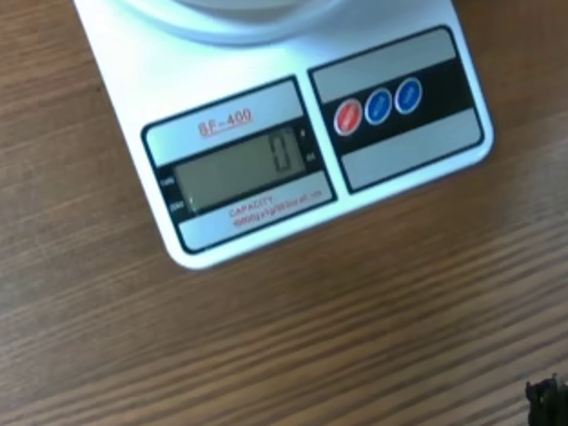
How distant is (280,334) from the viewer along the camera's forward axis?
0.259 metres

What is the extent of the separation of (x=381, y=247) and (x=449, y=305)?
0.136 feet

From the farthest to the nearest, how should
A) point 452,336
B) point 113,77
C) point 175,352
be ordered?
point 452,336 > point 175,352 > point 113,77

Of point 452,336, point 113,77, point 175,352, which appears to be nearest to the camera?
point 113,77

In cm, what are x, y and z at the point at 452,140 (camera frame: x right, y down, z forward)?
(7.3, -3.2, 25.7)

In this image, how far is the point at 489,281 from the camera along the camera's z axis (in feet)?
0.904

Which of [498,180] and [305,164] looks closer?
[305,164]

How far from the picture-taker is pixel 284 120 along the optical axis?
242 mm

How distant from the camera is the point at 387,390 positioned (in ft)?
0.869

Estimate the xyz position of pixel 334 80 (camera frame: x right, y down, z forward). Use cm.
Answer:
(2.1, -5.5, 24.6)

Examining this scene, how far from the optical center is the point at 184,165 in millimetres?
235

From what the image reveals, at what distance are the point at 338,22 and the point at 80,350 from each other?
0.573ft

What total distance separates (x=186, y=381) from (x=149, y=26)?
148mm

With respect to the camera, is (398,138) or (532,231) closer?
(398,138)

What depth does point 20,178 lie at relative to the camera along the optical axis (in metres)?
0.244

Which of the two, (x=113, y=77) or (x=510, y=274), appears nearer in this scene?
(x=113, y=77)

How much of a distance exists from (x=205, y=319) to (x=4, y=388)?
3.40 inches

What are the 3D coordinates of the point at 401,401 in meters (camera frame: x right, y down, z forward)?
(0.053, 0.084, 0.266)

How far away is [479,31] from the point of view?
11.10 inches

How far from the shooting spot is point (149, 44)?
23.2cm

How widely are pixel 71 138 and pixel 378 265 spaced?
5.72 inches

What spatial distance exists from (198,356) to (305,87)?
0.401ft

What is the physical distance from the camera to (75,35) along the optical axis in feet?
0.825
